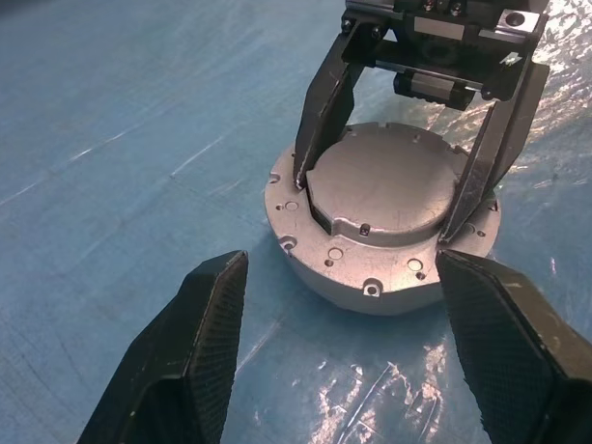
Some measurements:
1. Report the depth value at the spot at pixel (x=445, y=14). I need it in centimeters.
About 14.3 cm
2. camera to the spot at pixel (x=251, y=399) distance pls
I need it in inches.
About 5.7 in
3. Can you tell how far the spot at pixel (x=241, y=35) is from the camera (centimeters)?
About 33.8 cm
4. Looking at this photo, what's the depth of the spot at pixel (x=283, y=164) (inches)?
About 6.6 in
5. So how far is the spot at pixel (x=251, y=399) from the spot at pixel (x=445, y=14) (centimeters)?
About 16.5 cm
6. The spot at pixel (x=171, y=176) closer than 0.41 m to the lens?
Yes
